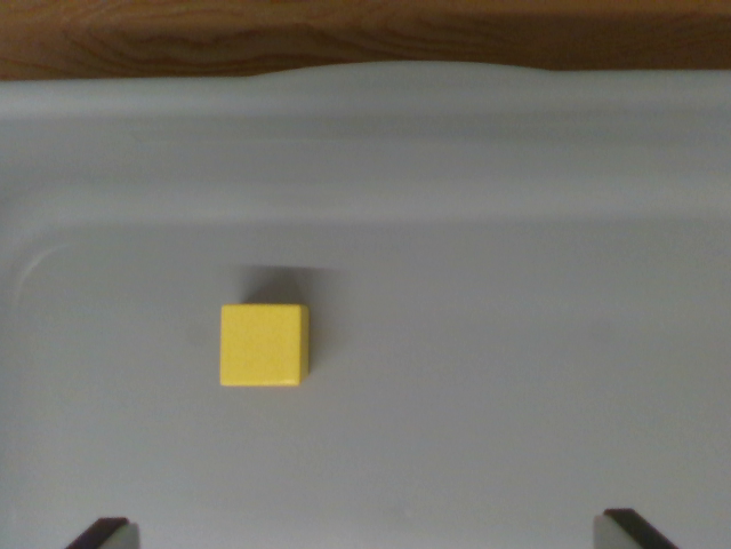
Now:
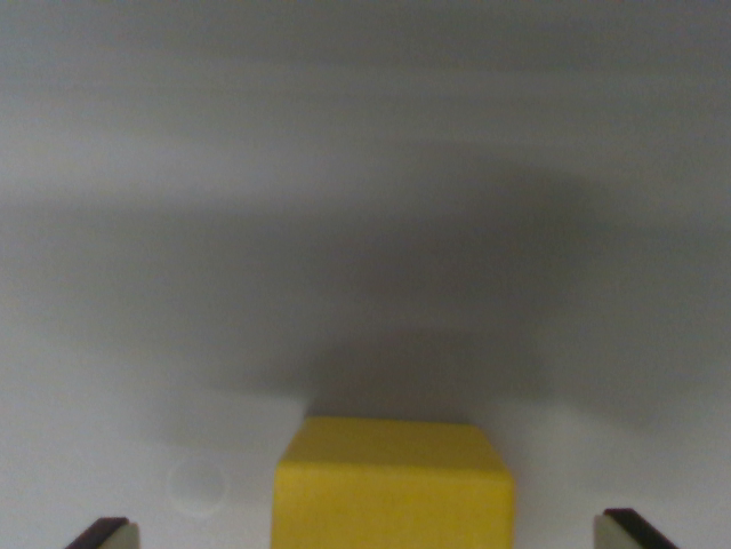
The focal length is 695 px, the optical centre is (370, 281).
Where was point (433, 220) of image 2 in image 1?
[287, 223]
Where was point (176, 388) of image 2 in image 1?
[187, 295]
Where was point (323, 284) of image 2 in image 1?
[244, 251]
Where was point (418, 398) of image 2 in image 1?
[284, 295]
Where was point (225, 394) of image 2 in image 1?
[206, 296]
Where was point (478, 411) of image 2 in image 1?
[308, 299]
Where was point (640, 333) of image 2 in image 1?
[370, 264]
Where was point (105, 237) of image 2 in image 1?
[157, 236]
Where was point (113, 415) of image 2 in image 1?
[162, 307]
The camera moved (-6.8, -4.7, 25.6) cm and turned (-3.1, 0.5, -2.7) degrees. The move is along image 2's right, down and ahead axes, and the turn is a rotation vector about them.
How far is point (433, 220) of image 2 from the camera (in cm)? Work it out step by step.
In image 1: (287, 223)
Lens distortion: small
With the camera's turn undone = (287, 223) rotated by (3.1, -0.5, 2.7) degrees = (284, 181)
Shift in x = 284 - 433 = -149 px
Pixels from centre = 284 - 370 = -86 px
Depth = (focal length × move right - pixels from centre × move ahead) / shift = (695 × (-6.8) - (-86) × 25.6) / (-149) = (-4726 - (-2201.6)) / (-149) = -2524.4 / (-149) = 16.9 cm
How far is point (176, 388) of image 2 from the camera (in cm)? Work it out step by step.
In image 1: (187, 295)
Lens distortion: small
With the camera's turn undone = (187, 295) rotated by (3.1, -0.5, 2.7) degrees = (181, 249)
Shift in y = 249 - 388 = -139 px
Pixels from centre = 249 - 281 = -32 px
Depth = (focal length × move down - pixels from centre × move ahead) / shift = (695 × (-4.7) - (-32) × 25.6) / (-139) = (-3266.5 - (-819.2)) / (-139) = -2447.3 / (-139) = 17.6 cm
